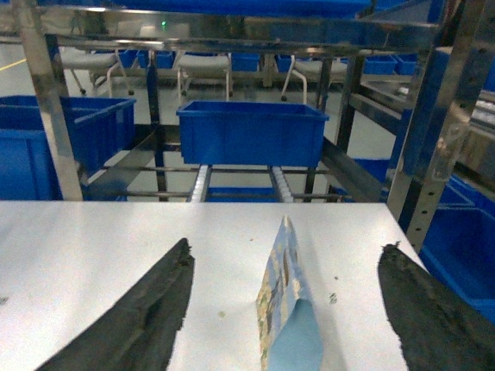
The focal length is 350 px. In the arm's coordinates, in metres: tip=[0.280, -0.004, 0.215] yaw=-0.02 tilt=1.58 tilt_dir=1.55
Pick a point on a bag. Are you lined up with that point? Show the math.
Bag: pixel (286, 314)
Going straight down, the gripper lands: below the image
Gap right in the image ≈ 0.024 m
Gap up in the image ≈ 0.138 m
Image right, in the arm's axes = (cos(yaw), sin(yaw)) = (cos(-0.02), sin(-0.02)) = (1.000, -0.020)
Image up, in the arm's axes = (-sin(yaw), cos(yaw)) = (0.020, 1.000)
Move = gap right * image right + gap up * image up = 0.024 * (1.000, -0.020) + 0.138 * (0.020, 1.000) = (0.027, 0.138) m
Goal = tip + move = (0.280, -0.004) + (0.027, 0.138) = (0.307, 0.134) m
Distance to move = sqrt(0.027^2 + 0.138^2) = 0.141 m
Lined up (within 0.02 m)? 0.141 >= 0.02, so no
